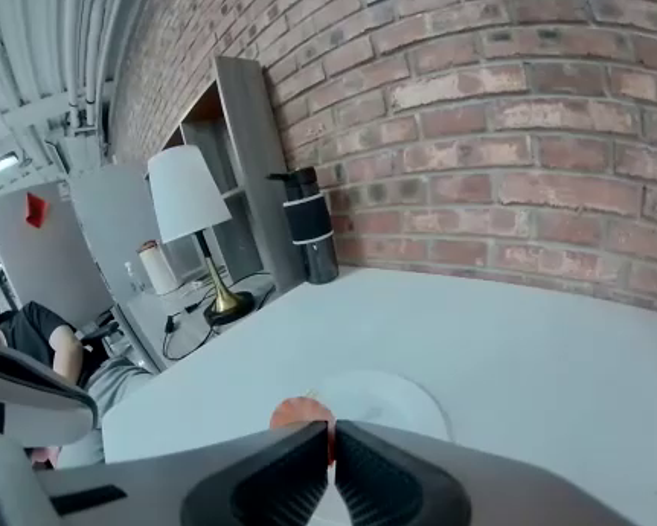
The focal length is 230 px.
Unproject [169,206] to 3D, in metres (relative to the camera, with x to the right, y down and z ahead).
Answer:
(-0.305, -0.120, 0.405)

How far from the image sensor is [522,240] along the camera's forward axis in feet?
1.071

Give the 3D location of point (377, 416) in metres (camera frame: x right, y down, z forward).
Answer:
(0.045, 0.138, 0.176)

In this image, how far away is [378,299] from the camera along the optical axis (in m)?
0.401

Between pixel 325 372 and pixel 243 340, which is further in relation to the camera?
pixel 243 340

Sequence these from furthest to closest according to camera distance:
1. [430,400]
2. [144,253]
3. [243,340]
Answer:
1. [144,253]
2. [243,340]
3. [430,400]

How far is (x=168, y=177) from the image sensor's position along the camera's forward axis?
1.310ft

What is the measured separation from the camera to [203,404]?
9.12 inches

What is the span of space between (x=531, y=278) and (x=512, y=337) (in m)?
0.168

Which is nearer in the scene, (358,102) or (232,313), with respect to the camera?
(358,102)

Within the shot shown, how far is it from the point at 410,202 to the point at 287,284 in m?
0.360

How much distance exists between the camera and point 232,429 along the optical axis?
193 mm

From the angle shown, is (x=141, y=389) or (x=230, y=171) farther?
(x=230, y=171)

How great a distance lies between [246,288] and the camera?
0.658 metres

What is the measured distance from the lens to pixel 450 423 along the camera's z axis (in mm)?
157

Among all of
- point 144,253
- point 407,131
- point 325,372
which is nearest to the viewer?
point 325,372

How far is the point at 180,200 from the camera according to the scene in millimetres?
407

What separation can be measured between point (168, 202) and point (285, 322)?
329 mm

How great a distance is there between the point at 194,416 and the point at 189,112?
73.7 cm

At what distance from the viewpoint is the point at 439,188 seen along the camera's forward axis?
15.57 inches

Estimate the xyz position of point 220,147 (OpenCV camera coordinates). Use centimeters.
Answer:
(-34.1, -38.2, 69.3)

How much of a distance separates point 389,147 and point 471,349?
380 mm

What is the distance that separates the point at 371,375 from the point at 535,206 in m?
0.365
